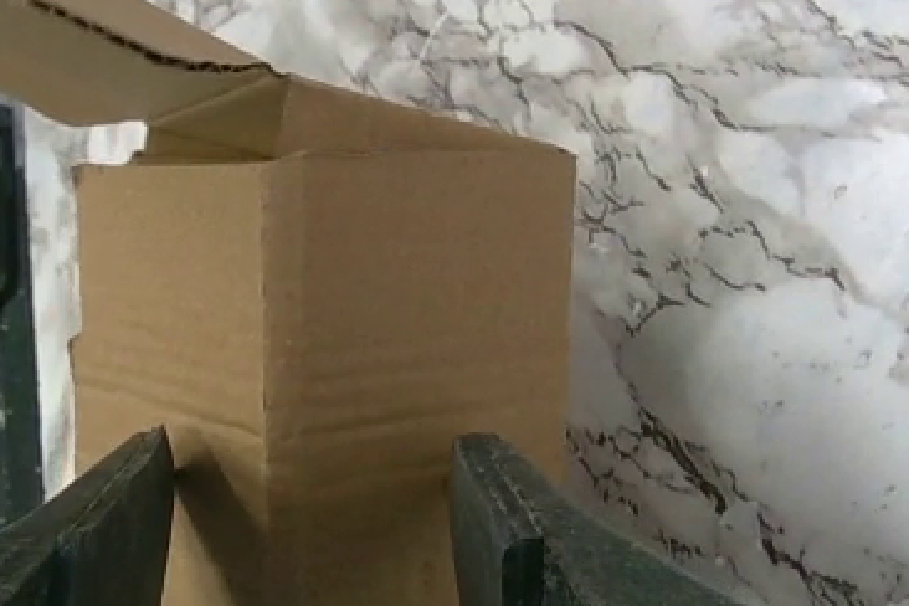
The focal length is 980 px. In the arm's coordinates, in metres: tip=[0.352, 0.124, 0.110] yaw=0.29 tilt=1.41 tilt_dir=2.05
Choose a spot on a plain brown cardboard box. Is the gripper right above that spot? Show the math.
Plain brown cardboard box: at (326, 274)
Where the gripper would land: (310, 449)
Error right in the image ≈ 0.018 m
Error up in the image ≈ 0.019 m
Image right, in the arm's axes = (cos(yaw), sin(yaw)) = (cos(0.29), sin(0.29)) = (0.958, 0.286)
Image up, in the arm's axes = (-sin(yaw), cos(yaw)) = (-0.286, 0.958)
Move = error right × image right + error up × image up = 0.018 × (0.958, 0.286) + 0.019 × (-0.286, 0.958) = (0.012, 0.023) m
Goal = tip + move = (0.352, 0.124) + (0.012, 0.023) = (0.364, 0.147) m
Distance to move = √(0.012² + 0.023²) = 0.026 m
Lined up (within 0.02 m)? 0.026 ≥ 0.02, so no
